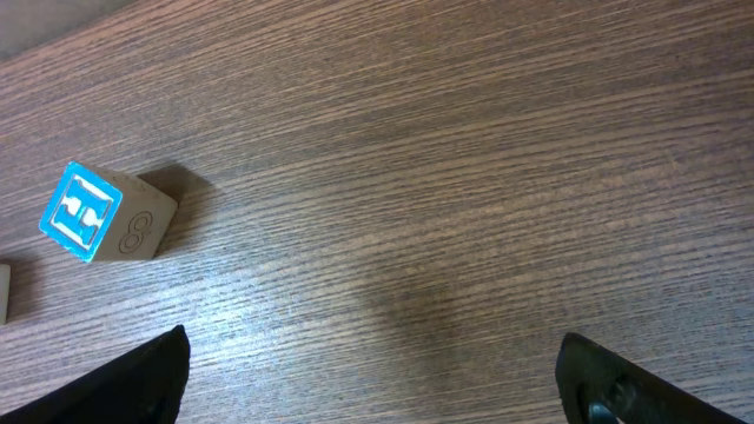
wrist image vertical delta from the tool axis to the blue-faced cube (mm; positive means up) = 12
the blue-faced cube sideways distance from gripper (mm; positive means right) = -99
